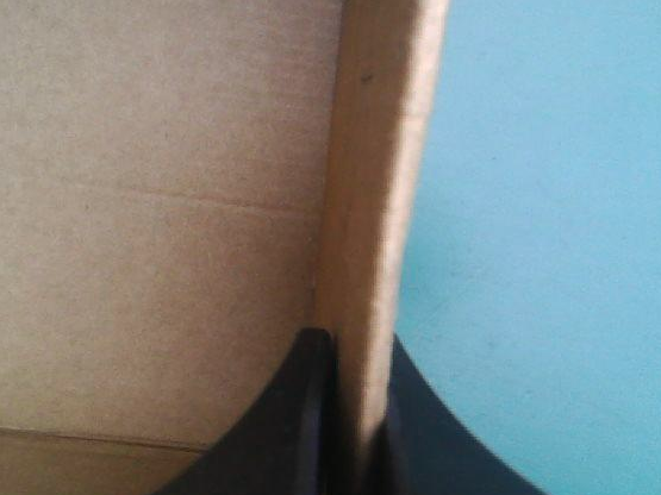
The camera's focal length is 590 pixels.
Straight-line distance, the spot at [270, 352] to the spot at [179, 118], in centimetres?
7.6 centimeters
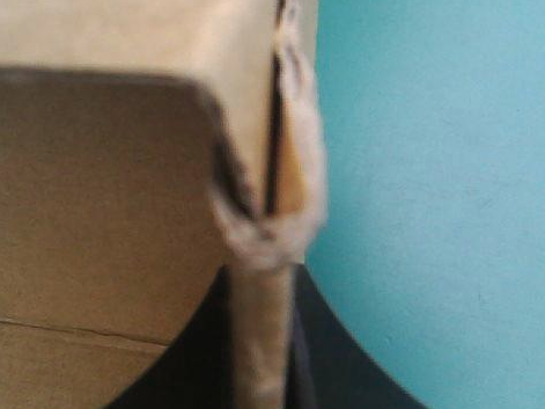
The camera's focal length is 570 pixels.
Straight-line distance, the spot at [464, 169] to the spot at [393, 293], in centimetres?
7.1 centimeters
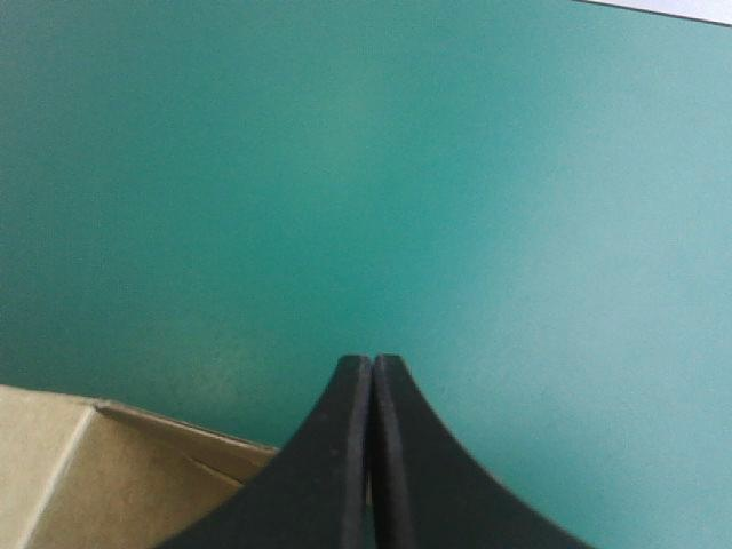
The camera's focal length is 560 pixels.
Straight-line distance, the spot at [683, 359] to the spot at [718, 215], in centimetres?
7.4 centimeters
